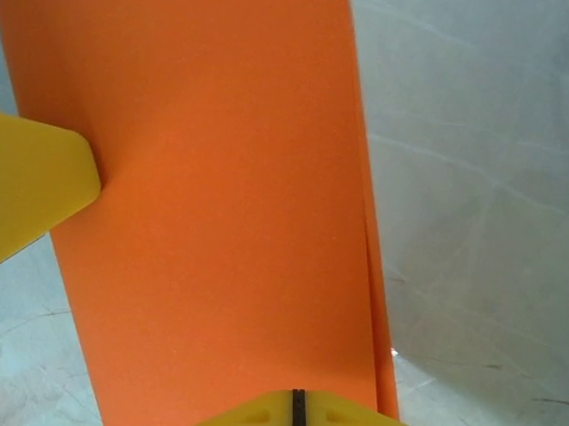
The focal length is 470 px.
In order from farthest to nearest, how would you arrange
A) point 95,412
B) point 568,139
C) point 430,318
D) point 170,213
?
point 95,412 → point 170,213 → point 430,318 → point 568,139

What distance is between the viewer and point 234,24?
9.5 centimetres

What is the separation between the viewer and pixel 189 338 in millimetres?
119

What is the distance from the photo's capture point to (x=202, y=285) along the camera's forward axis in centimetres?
11.3

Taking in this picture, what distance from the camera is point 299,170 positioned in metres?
0.097

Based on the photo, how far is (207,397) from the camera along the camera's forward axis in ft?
0.396

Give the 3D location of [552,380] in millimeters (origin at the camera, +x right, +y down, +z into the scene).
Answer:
(48, 30, 80)

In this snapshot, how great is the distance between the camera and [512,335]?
8.3cm

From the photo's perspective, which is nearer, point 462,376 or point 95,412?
point 462,376

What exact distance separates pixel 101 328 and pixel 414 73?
10.5 centimetres

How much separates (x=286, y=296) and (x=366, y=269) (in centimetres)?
2.0

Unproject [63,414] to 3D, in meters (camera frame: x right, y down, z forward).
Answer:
(-0.103, 0.094, 0.214)

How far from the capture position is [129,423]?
136 mm

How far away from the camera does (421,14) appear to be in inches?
3.10

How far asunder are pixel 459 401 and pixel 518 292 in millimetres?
28

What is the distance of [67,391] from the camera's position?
205 mm

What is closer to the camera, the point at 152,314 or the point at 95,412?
the point at 152,314

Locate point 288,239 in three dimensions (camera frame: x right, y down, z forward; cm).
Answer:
(0.1, 0.6, 10.1)

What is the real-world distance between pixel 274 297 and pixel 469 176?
4.9 centimetres

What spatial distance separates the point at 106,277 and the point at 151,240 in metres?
0.020

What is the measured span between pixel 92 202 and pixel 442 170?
3.39 inches

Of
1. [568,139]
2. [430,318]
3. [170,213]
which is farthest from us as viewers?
[170,213]

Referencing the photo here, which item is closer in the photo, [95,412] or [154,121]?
[154,121]
